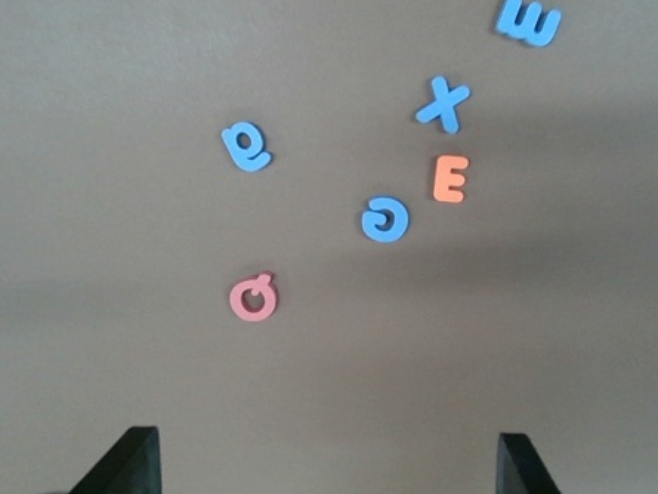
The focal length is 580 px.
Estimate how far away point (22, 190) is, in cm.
39.5
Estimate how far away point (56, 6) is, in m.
0.364
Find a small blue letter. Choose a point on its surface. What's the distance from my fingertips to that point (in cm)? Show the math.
Where the fingertips would meet: at (329, 459), depth ≈ 16.4 cm
Small blue letter: at (250, 158), depth ≈ 38.8 cm
Ahead = object depth - fingertip depth = 38.8 - 16.4 = 22.4 cm
Right of the fingertips ≈ -6.7 cm
Down from the fingertips ≈ -11.9 cm
Distance = sqrt(ahead^2 + right^2 + down^2) = sqrt(22.4^2 + (-6.7)^2 + (-11.9)^2) = 26.2 cm
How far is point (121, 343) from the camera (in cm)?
42.8
